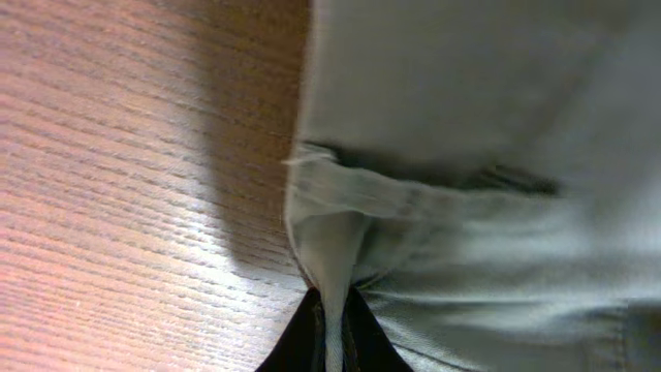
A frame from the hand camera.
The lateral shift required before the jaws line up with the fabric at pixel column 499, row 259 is 0.047 m right.
